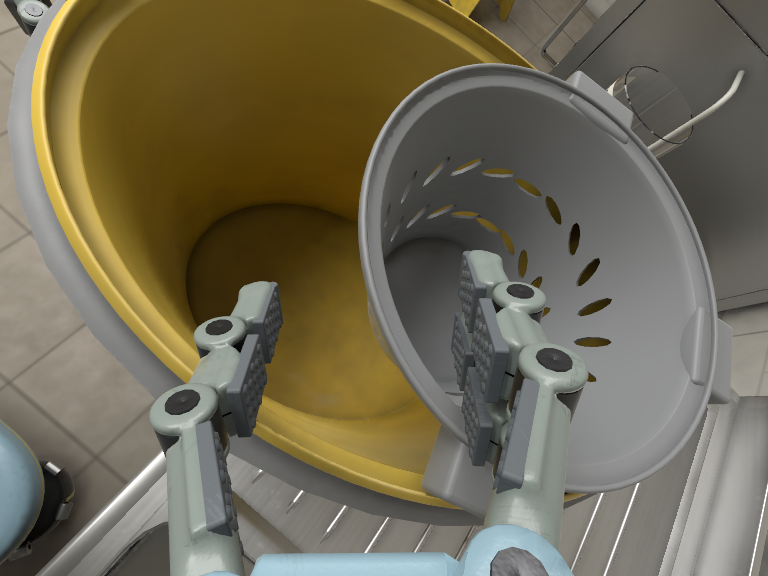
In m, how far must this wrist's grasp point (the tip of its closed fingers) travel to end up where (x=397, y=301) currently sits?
0.161

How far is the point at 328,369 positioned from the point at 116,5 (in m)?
0.334

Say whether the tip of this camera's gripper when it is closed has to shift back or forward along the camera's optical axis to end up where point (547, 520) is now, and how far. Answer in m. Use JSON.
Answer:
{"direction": "back", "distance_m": 0.083}

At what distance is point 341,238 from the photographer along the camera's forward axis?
0.471 metres

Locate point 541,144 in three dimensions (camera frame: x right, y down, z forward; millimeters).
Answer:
(104, -95, 259)

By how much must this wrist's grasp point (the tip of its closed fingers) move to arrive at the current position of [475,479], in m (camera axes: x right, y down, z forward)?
(0.041, 0.065, 0.007)

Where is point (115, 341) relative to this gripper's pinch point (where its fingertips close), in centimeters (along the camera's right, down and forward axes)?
(-10.3, 1.3, 1.4)

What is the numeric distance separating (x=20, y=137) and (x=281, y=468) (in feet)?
0.578

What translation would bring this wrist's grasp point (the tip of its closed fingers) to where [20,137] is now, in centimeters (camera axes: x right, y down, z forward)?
(-14.5, -7.1, 1.7)

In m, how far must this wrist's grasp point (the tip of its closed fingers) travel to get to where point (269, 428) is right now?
0.058

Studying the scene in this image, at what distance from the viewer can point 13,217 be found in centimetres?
114.0

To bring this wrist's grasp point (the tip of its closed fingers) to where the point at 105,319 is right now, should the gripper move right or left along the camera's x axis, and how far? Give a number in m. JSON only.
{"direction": "left", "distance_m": 0.107}

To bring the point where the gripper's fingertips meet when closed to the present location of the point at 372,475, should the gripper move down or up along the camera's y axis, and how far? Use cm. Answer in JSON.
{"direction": "down", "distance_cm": 7.2}

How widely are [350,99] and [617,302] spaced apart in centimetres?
25.0

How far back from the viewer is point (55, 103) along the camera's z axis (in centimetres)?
16.2

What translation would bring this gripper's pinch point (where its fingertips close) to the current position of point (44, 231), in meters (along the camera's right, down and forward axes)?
(-0.131, -0.032, 0.013)

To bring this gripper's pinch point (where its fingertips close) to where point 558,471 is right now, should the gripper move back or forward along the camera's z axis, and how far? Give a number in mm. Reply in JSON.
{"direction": "back", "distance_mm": 75}

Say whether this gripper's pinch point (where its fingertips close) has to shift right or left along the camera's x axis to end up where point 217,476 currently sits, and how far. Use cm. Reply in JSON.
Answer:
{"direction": "left", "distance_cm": 2.8}

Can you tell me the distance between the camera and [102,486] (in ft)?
3.410

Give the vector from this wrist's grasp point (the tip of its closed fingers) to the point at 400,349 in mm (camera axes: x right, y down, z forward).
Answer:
(12, 15, 10)
